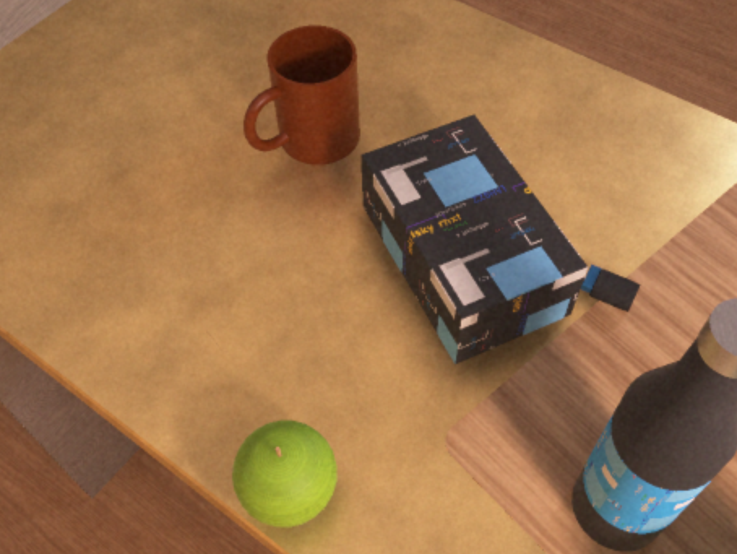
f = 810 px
[INFO] true distance the box seen at (469, 238) to the plug seen at (611, 288): 0.122 m
[INFO] true distance the bottle seen at (674, 429) to the mug seen at (310, 109): 0.384 m
[INFO] true distance the surface at (606, 465) to the surface at (525, 212): 0.204 m
[INFO] true distance the surface at (296, 104) to the surface at (364, 207): 0.099 m
[INFO] true distance the surface at (221, 478) to the surface at (541, 189): 0.350 m
[INFO] distance camera to the box seen at (469, 238): 0.574 m
